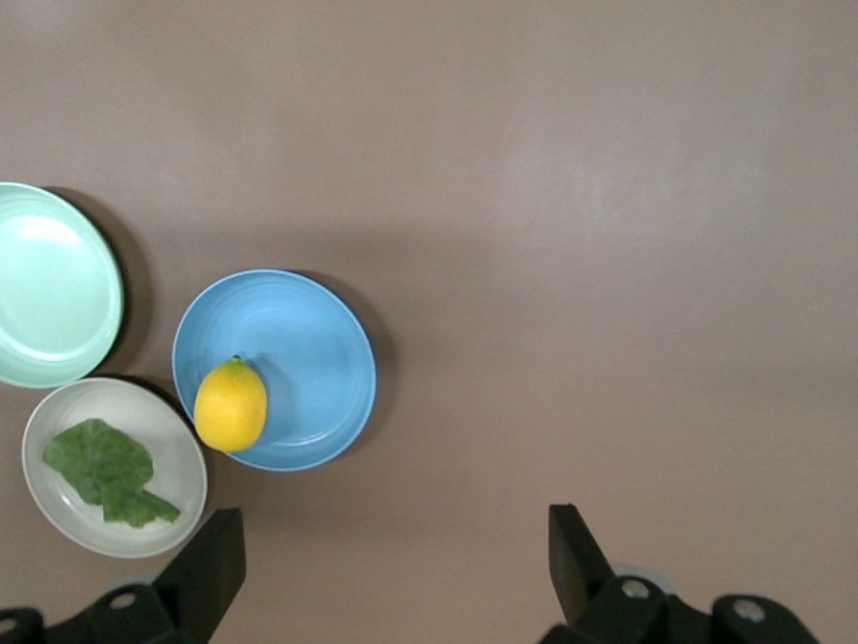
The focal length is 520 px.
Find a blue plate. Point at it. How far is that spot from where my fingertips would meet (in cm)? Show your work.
Where the fingertips would meet: at (398, 513), depth ≈ 16.4 cm
Blue plate: at (300, 361), depth ≈ 50.9 cm
Ahead = object depth - fingertip depth = 50.9 - 16.4 = 34.5 cm
Right of the fingertips ≈ -11.8 cm
Down from the fingertips ≈ -2.3 cm
Distance = √(ahead² + right² + down²) = √(34.5² + (-11.8)² + (-2.3)²) = 36.5 cm
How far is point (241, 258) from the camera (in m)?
0.504
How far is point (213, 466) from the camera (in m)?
0.551
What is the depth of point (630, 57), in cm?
43.3
